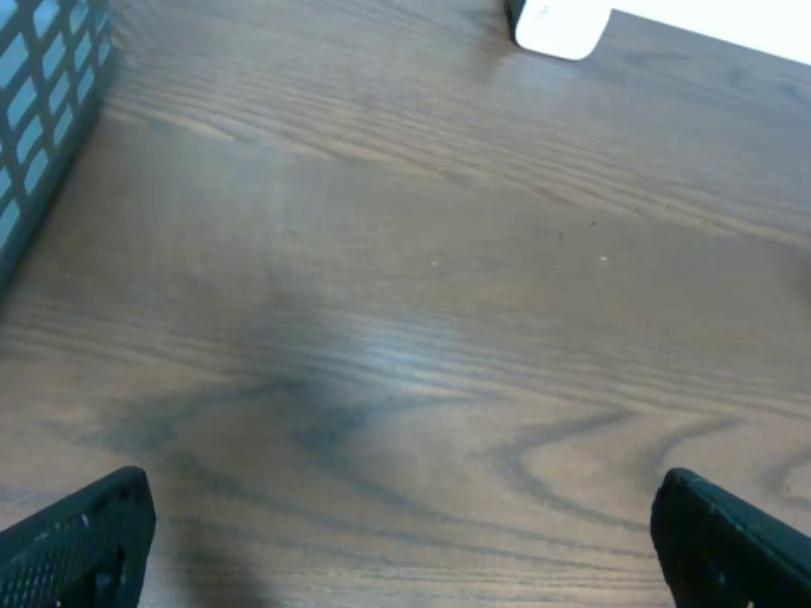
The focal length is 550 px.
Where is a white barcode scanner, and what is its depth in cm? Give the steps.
Position in the image: (558, 26)
Edges: (512, 30), (602, 30)
Size in pixels = 602 − 512 = 90 px
Actual size ≈ 8.8 cm
Distance = focal length × actual size / size in pixels = 550 × 8.8 / 90 = 53.8 cm
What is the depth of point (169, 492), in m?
0.268
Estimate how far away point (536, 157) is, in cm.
47.5
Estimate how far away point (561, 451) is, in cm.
33.7
